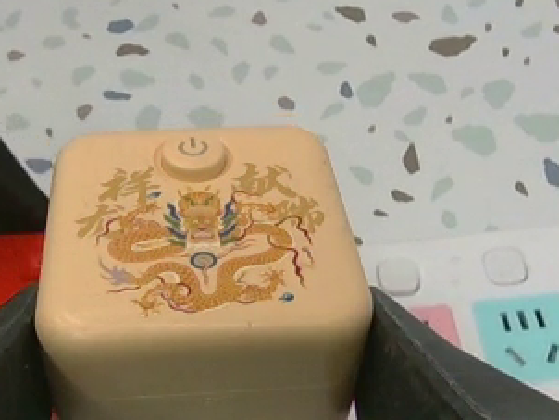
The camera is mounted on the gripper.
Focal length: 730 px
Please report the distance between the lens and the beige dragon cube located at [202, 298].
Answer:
The depth is 4.6 in.
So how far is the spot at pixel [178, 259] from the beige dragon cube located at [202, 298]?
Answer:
They're about 0.4 in apart.
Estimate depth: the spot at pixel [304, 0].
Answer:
Approximately 16.7 in.
